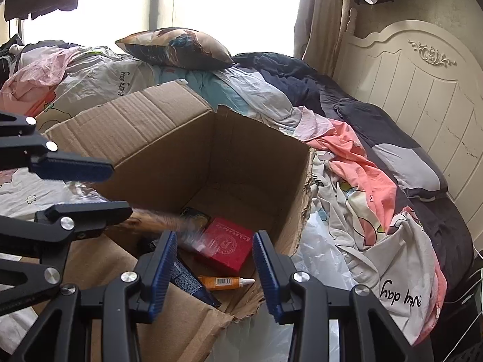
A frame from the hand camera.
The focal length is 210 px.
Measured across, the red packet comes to 6.8 cm.
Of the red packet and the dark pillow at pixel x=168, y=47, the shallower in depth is the red packet.
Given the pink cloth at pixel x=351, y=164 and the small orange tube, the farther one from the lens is the pink cloth.
